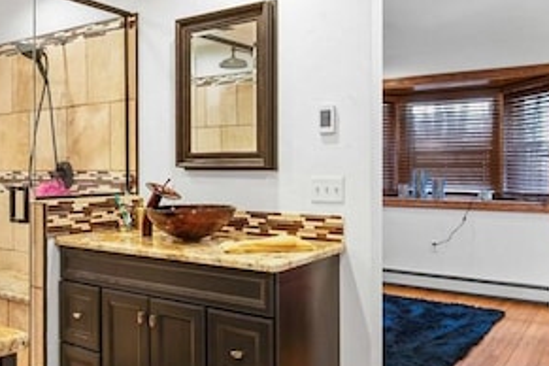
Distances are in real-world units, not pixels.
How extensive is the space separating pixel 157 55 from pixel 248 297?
153cm

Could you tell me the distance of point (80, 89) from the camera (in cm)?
319

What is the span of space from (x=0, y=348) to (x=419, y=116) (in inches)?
211

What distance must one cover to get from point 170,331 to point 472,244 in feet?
13.1

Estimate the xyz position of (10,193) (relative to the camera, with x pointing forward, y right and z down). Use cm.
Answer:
(319, -157, 6)

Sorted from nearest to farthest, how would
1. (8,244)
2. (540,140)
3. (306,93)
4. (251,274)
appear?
(251,274) → (306,93) → (8,244) → (540,140)

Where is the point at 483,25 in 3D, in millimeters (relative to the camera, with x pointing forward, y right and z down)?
(4781, 1749, -1334)

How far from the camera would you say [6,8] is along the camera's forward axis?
331cm

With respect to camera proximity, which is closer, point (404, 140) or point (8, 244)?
point (8, 244)

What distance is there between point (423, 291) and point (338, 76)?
381 centimetres

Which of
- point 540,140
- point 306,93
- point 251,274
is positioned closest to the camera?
point 251,274

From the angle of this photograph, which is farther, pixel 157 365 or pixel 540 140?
pixel 540 140

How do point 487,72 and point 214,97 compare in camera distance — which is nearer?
point 214,97

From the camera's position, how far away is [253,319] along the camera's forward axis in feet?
6.80

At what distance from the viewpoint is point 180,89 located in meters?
2.86

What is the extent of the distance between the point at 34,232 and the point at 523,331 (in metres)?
3.63

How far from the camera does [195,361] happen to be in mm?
2225

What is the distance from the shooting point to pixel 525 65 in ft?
17.0

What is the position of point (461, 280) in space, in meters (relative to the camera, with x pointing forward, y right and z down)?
(5.58, 1.79, 0.93)

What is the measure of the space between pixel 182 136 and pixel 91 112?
0.67 meters

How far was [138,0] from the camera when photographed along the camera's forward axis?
9.94 feet

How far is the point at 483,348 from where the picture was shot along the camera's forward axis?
4024mm

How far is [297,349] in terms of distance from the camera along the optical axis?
2.17 meters
